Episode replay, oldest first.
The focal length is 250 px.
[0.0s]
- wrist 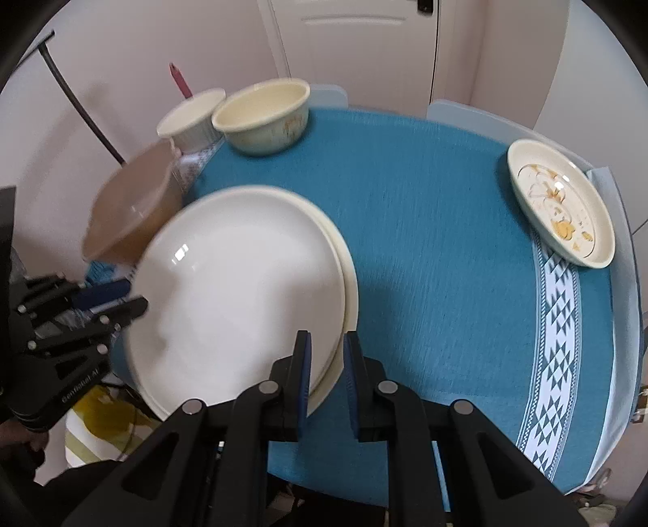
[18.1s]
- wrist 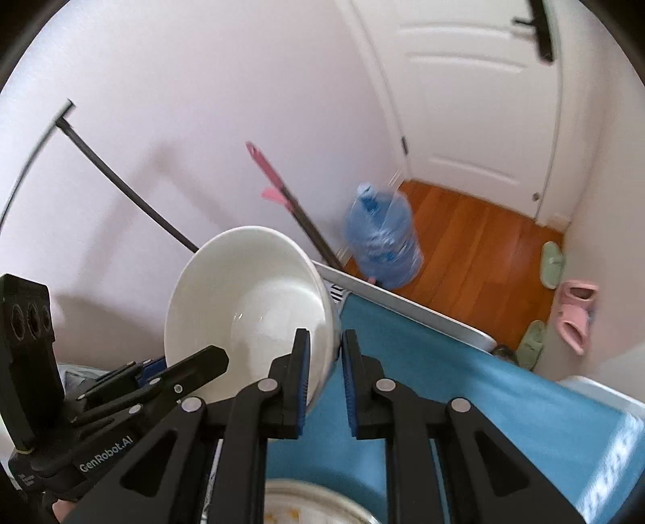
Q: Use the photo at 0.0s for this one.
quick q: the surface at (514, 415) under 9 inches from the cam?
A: yes
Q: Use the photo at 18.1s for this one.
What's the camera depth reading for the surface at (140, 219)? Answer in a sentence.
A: I'd estimate 19.6 inches.
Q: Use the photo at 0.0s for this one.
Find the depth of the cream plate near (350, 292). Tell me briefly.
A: Estimated at 5.6 inches.
